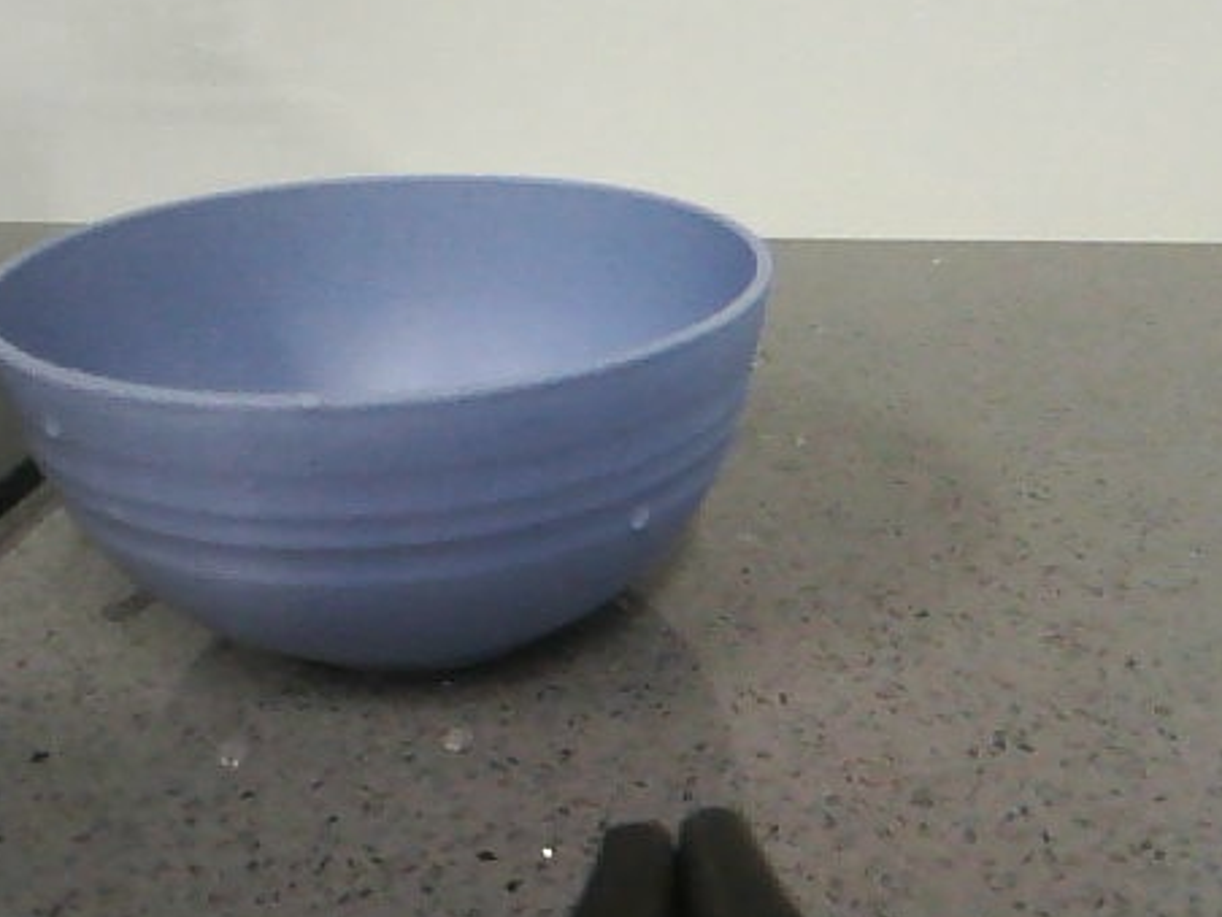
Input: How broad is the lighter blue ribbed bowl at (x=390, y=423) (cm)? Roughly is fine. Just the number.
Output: 12
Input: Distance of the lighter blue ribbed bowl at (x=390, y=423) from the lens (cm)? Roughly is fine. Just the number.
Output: 20
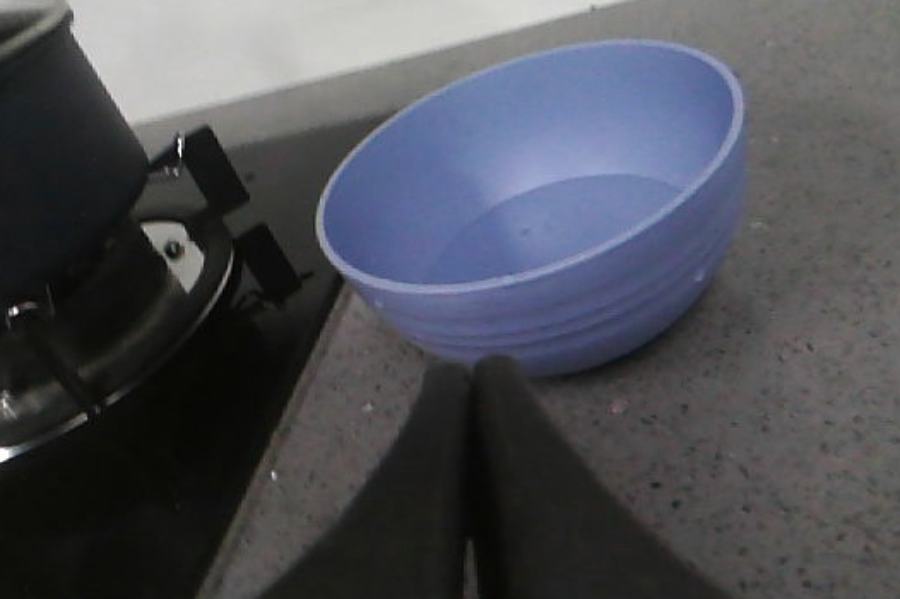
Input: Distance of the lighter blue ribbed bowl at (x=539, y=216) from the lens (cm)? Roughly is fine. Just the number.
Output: 35
